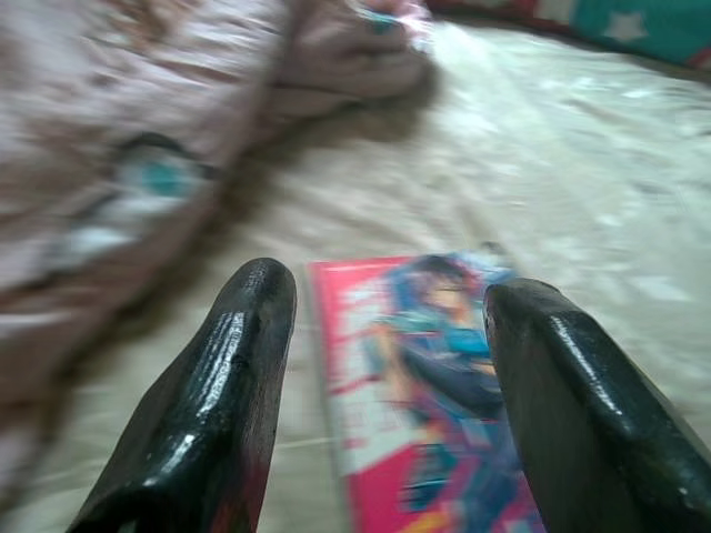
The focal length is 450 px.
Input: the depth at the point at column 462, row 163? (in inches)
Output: 18.5 in
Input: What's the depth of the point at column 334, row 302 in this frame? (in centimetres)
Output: 29.0 cm
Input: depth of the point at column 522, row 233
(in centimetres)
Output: 38.8 cm
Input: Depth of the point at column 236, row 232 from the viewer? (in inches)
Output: 13.4 in
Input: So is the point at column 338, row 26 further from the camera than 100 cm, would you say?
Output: No
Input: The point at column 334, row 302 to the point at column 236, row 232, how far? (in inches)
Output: 4.1 in
